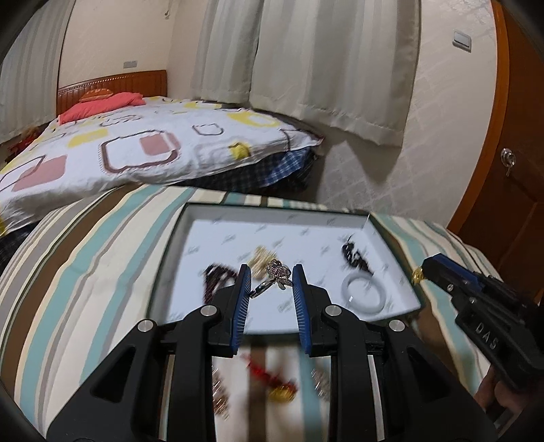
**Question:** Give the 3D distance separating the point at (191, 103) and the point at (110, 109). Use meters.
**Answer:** 0.817

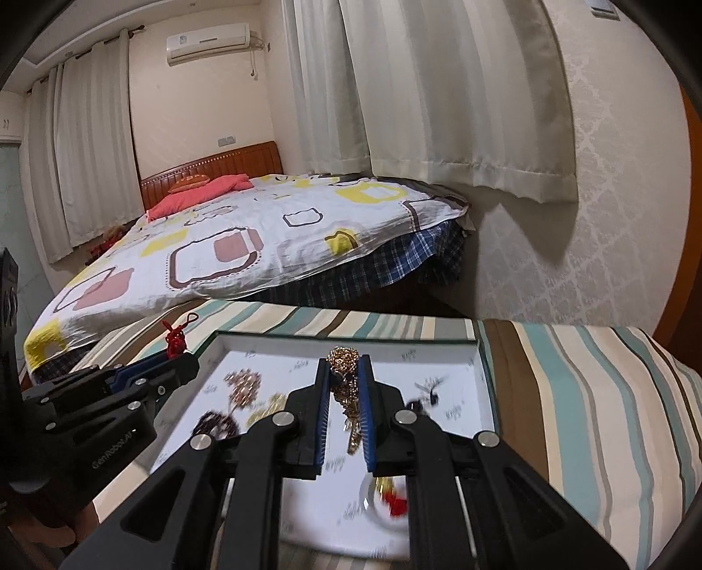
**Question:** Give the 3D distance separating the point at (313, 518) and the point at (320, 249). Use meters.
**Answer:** 0.581

